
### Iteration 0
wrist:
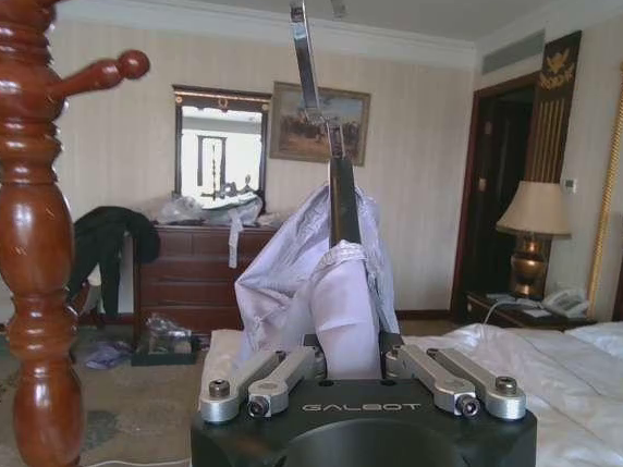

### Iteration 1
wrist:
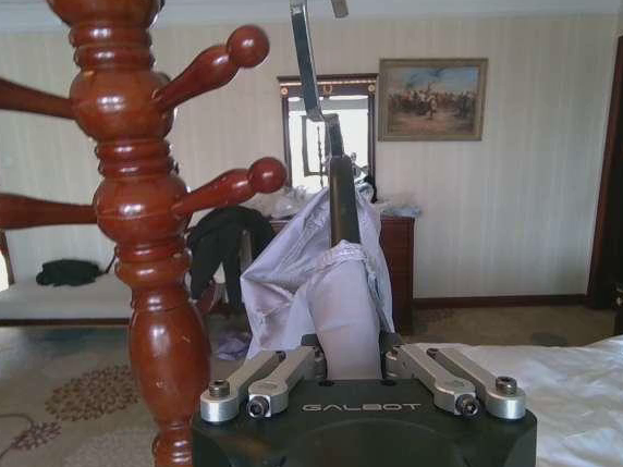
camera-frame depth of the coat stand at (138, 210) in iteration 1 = 0.39 metres
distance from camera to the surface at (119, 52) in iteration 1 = 0.36 metres

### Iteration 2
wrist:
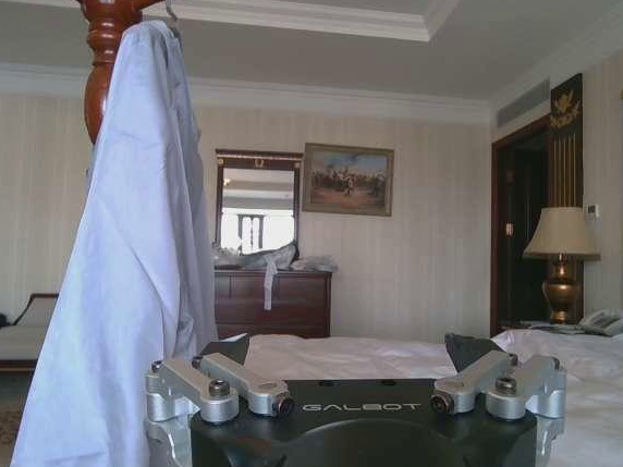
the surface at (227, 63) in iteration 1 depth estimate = 0.33 metres
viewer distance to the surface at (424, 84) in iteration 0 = 3.75 metres
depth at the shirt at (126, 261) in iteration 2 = 0.38 metres
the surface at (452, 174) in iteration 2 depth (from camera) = 4.02 metres
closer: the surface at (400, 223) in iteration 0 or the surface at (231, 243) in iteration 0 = The surface at (231, 243) in iteration 0
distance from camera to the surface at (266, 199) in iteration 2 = 3.77 metres
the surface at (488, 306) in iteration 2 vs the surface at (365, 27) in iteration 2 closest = The surface at (365, 27) in iteration 2
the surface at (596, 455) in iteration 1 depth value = 1.05 metres
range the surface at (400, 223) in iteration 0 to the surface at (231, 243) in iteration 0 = 1.61 metres
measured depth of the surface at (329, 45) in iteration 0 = 3.56 metres
